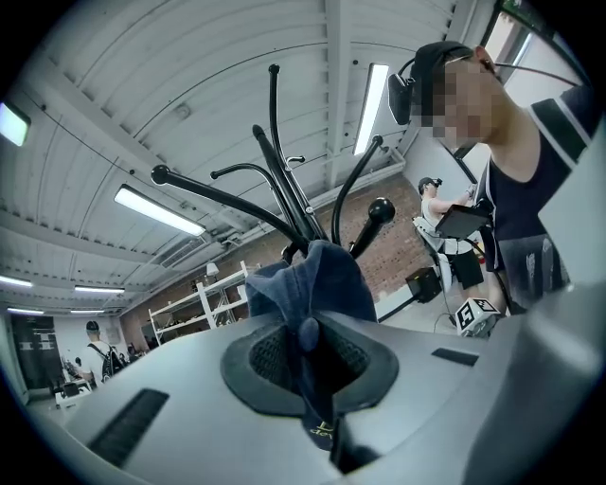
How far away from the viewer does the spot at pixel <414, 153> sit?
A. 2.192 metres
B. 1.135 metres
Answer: A
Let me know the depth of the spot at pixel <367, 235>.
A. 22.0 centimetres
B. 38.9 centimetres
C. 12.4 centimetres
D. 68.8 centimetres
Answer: C
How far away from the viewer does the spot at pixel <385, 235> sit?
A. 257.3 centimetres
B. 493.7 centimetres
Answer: A
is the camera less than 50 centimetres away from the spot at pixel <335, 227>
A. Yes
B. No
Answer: A
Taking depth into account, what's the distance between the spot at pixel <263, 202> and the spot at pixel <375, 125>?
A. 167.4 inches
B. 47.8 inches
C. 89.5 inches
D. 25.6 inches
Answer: C
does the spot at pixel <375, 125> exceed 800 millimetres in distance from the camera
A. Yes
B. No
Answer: A
